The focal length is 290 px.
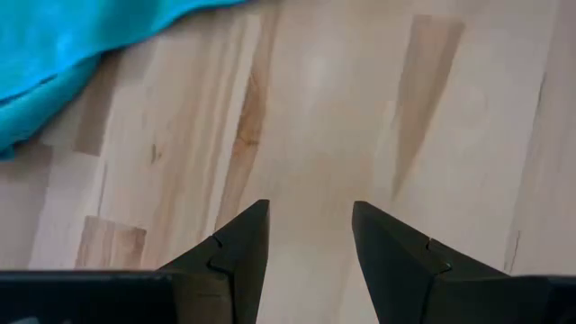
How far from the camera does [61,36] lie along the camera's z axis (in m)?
0.178

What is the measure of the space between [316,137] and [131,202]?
0.404 ft

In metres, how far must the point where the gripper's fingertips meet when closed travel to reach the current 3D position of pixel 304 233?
0.071

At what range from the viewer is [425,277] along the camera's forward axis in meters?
0.062

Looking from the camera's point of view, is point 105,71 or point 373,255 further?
point 105,71

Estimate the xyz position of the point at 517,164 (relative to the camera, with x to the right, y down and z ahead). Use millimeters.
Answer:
(133, 0, 168)

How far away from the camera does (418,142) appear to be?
17.2cm

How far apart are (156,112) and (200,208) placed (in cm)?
6.6

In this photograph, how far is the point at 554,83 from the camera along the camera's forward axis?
0.549 ft

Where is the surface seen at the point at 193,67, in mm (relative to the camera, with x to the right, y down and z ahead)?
(-61, -61, 182)

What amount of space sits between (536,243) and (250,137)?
0.588 ft

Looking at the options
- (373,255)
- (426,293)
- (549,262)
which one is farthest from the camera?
(549,262)

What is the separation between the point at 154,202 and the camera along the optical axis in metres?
0.183

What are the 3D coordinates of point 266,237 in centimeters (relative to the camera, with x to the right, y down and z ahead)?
(-0.8, 2.3, 9.4)

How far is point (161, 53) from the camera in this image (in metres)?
0.183

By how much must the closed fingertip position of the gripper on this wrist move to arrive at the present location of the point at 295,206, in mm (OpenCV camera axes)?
(-7, 6, 67)

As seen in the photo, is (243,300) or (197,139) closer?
(243,300)

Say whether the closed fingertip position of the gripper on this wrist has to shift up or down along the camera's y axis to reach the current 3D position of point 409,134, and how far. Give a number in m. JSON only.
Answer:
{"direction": "up", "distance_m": 0.037}

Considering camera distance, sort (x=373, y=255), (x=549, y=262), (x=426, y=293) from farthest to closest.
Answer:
(x=549, y=262) → (x=373, y=255) → (x=426, y=293)

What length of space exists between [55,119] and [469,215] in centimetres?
26.5

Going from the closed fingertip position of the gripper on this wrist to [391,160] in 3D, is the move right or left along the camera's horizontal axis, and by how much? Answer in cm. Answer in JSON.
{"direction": "right", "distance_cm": 5.0}

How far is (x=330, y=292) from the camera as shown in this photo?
0.574ft

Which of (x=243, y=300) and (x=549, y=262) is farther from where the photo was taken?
(x=549, y=262)

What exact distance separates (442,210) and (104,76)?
8.86 inches

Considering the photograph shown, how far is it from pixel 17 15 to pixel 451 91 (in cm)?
27.2

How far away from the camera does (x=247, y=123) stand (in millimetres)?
179

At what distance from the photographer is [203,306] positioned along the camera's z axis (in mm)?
42
